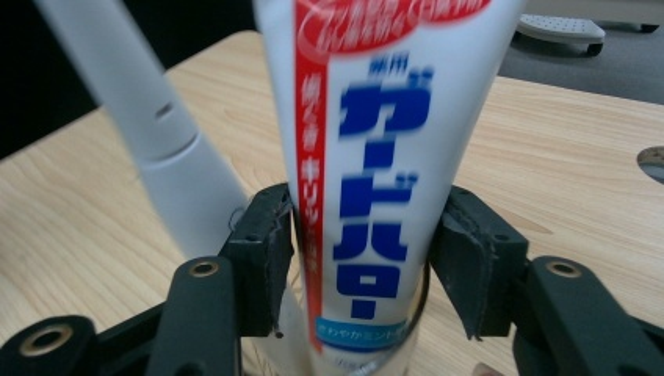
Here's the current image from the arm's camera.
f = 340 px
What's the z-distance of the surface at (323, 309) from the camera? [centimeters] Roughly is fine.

9 centimeters

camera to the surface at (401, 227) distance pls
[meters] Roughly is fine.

0.08 meters

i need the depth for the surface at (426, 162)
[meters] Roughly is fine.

0.07 meters

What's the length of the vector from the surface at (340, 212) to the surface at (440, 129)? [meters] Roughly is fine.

0.03 meters

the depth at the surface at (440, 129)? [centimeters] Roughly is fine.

7 centimeters

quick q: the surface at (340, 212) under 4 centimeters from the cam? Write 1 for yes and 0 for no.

0

